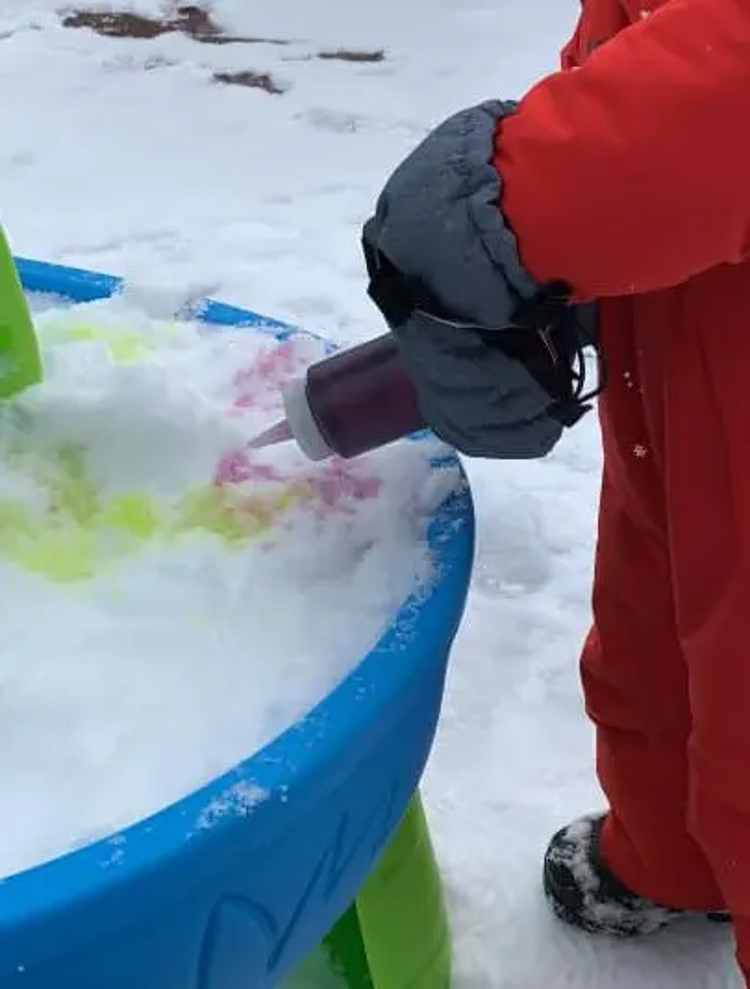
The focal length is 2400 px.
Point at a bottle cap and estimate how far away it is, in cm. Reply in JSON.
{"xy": [304, 421], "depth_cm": 138.5}
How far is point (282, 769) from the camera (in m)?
1.204
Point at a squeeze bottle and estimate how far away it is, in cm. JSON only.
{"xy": [349, 404], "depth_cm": 137.4}
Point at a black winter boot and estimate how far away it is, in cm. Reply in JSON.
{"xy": [597, 888], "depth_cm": 179.5}
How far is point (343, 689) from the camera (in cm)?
125.5
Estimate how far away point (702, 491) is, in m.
1.403
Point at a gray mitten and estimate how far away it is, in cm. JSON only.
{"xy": [471, 299], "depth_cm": 125.0}
